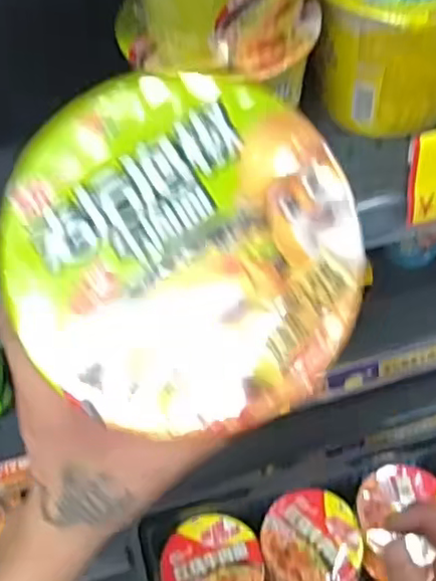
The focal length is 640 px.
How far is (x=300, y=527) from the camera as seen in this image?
830 millimetres

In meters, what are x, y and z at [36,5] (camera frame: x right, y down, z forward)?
(-0.169, -0.262, 0.631)

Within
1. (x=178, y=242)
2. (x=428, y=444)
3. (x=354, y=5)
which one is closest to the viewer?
(x=178, y=242)

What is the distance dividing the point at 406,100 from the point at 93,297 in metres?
0.346

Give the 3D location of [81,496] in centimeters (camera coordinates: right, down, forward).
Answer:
(-6.5, 10.0, 29.7)

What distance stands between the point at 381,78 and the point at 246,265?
295 millimetres

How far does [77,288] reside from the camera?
239mm

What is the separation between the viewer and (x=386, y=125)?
0.515 m

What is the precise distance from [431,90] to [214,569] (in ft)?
2.055

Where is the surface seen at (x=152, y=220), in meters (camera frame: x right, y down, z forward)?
(-0.024, -0.025, 0.244)

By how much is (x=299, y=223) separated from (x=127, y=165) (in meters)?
0.068

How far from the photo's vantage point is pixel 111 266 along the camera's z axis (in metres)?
0.241

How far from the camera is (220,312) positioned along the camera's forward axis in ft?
0.787

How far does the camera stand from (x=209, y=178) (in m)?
0.246

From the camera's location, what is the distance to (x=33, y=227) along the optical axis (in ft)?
0.792

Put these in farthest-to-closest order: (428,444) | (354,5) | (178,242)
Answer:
(428,444)
(354,5)
(178,242)

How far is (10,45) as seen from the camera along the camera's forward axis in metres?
0.647

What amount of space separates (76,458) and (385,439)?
756 millimetres

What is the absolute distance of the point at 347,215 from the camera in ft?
0.789

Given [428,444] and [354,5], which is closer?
[354,5]

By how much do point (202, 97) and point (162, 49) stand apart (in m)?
0.201

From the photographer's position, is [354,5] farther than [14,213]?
Yes
